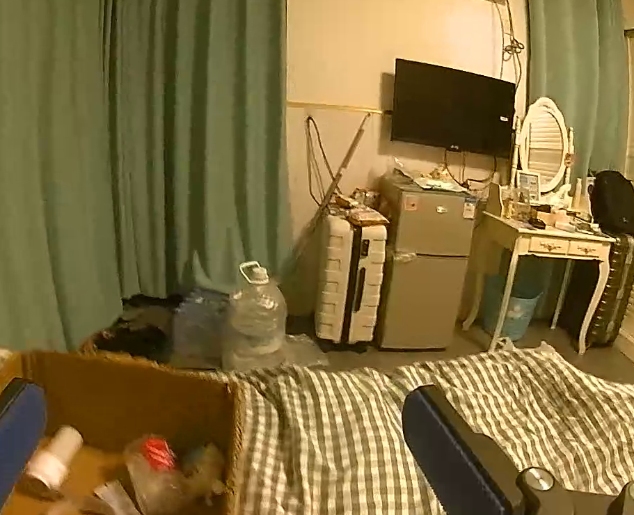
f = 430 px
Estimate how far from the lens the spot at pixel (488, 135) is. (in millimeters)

Around 2173 mm.

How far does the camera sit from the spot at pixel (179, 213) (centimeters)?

It's about 216.9 cm away.

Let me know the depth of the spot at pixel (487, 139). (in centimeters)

The spot at pixel (487, 139) sits about 217.8 cm away.

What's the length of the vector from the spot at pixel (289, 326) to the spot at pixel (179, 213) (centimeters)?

approx 82.5 cm

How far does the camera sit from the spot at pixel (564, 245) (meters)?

Around 1.929 m.

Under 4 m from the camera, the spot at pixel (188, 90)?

Yes

